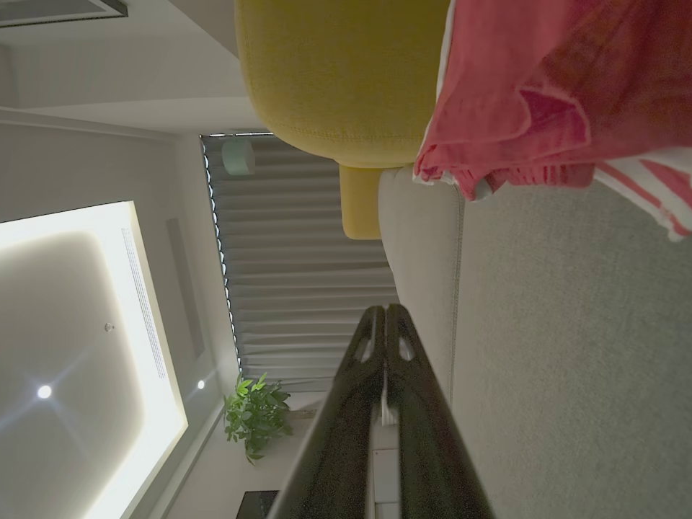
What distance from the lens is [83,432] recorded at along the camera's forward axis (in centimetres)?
234.9

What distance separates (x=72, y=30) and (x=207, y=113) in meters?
0.76

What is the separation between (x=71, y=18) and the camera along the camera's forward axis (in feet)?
4.65

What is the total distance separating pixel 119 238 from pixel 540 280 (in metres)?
3.16

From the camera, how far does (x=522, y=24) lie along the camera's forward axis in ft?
0.37

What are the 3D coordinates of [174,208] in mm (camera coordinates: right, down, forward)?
(-1706, -501, 3787)

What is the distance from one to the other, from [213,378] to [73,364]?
224.0 cm

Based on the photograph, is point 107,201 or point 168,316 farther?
point 168,316

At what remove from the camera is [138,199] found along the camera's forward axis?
321.2 centimetres

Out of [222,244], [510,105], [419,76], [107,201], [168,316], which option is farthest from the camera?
[222,244]

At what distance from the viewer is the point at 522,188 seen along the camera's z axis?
0.23 metres

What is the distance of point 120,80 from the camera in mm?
1811

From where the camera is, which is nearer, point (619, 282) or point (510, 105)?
point (510, 105)

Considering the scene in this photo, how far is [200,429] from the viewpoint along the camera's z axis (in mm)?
3965

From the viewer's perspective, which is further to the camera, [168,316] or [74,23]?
[168,316]

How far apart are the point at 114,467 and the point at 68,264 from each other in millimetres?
1482

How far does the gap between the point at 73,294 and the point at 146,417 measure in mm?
1221

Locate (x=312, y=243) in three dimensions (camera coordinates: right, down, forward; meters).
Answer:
(-0.360, -0.172, 3.992)

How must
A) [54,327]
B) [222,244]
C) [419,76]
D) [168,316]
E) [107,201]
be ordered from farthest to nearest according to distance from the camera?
1. [222,244]
2. [168,316]
3. [107,201]
4. [54,327]
5. [419,76]

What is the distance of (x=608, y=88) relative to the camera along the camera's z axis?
0.08 meters

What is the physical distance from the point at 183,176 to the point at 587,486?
13.892 ft

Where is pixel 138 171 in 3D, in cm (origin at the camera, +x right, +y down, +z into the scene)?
(-174.2, -73.7, 321.6)

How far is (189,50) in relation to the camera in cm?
175.4
